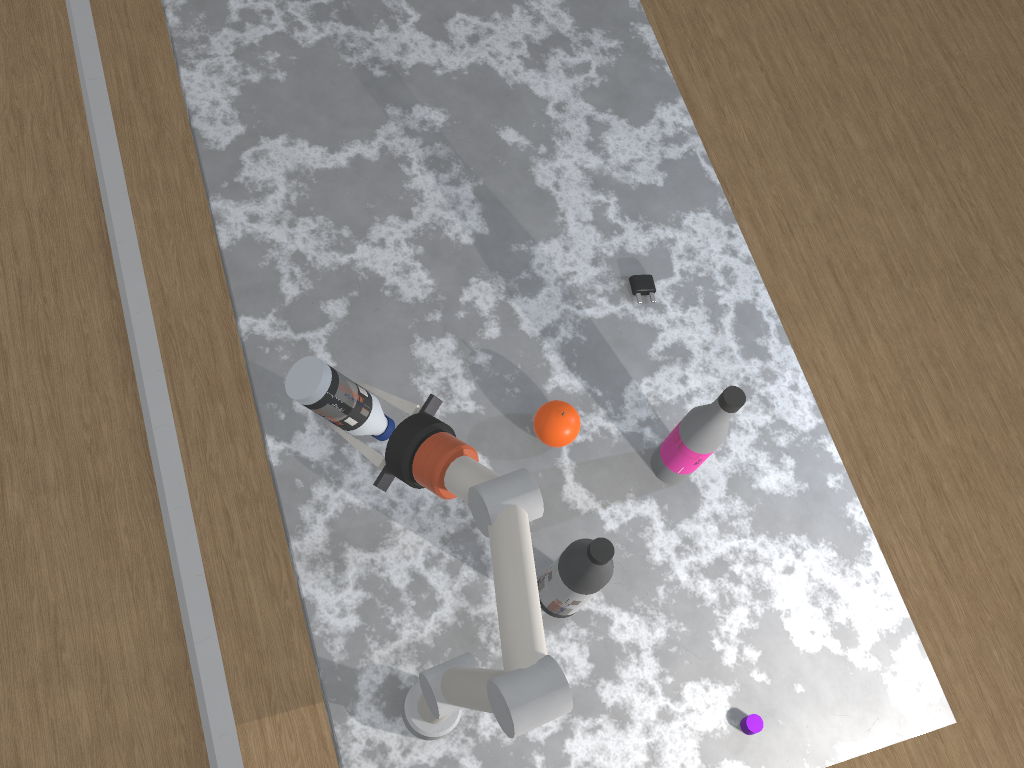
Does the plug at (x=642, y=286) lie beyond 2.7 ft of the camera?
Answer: yes
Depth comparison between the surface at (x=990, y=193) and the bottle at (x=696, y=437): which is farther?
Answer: surface at (x=990, y=193)
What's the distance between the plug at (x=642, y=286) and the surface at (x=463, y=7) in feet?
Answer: 1.9
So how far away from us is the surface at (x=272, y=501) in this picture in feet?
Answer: 7.6
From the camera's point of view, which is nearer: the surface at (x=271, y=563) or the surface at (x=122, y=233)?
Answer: surface at (x=122, y=233)
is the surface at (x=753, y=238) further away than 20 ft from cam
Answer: no
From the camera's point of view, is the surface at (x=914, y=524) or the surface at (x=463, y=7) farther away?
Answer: surface at (x=914, y=524)
